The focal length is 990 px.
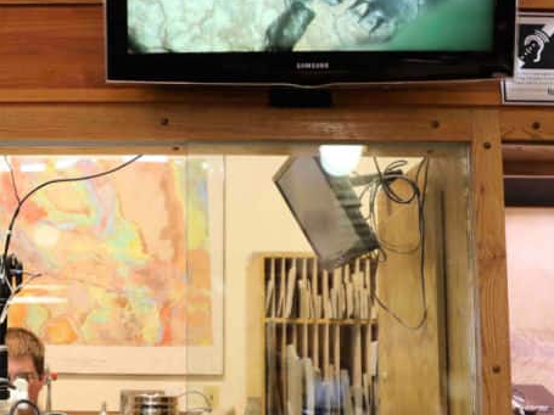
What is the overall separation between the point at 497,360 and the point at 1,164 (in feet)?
13.3

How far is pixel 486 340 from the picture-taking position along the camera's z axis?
2387mm

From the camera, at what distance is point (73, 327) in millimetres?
5802

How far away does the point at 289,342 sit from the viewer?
2.61 metres

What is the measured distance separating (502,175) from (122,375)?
378 cm

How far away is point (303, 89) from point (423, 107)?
29 cm

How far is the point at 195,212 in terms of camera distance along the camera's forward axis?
100 inches

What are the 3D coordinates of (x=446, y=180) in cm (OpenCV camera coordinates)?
(41, -6, 255)

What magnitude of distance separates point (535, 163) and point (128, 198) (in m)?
3.55

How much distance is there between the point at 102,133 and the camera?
2.34m

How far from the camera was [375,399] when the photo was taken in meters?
2.52

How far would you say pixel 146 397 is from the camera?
5.25 metres

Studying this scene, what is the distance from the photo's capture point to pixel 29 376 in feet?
16.6

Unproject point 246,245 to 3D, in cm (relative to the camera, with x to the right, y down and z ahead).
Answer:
(-8, 10, 253)

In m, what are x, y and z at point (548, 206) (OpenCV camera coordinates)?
(0.65, 0.00, 2.59)

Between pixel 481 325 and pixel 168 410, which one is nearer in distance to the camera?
pixel 481 325

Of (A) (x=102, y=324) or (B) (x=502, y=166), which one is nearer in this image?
(B) (x=502, y=166)

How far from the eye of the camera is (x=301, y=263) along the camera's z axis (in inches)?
107

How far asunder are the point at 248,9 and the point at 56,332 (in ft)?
12.9

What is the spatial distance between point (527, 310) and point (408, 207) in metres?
0.39

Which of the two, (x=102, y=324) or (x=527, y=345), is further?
(x=102, y=324)
